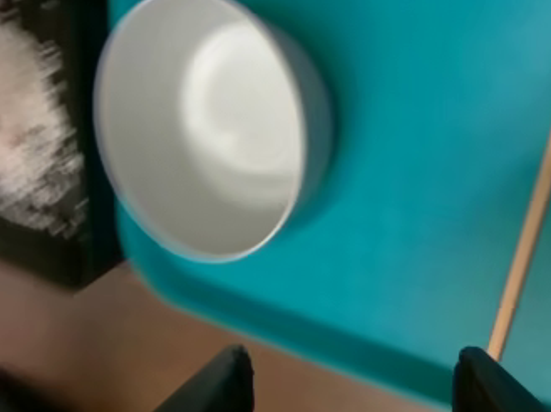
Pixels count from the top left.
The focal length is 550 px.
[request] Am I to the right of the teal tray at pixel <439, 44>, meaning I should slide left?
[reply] No
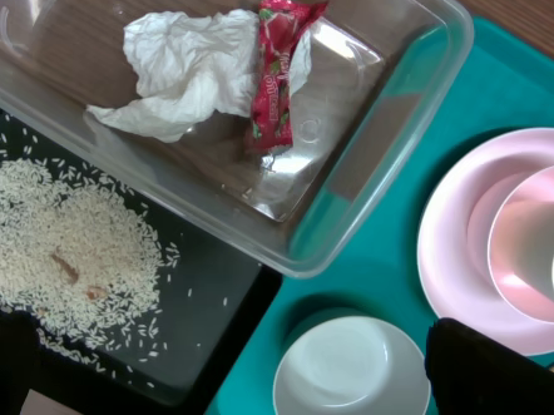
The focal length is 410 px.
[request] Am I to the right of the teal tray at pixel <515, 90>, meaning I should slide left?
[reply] No
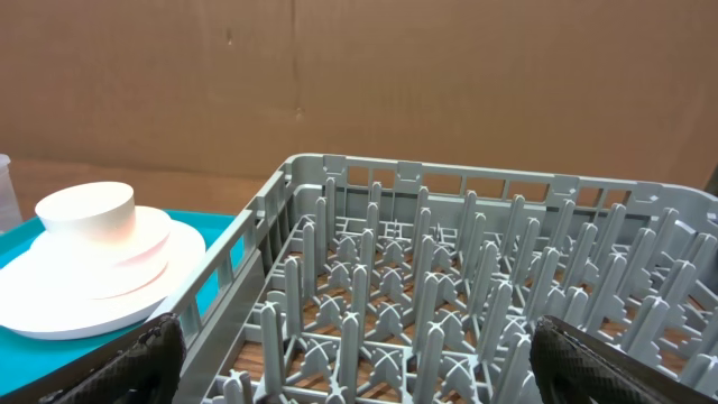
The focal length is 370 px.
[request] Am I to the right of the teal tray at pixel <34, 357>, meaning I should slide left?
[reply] Yes
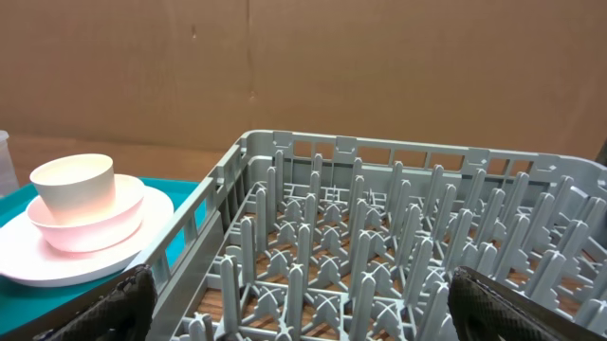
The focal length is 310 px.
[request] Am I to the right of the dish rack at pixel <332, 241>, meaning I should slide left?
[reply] No
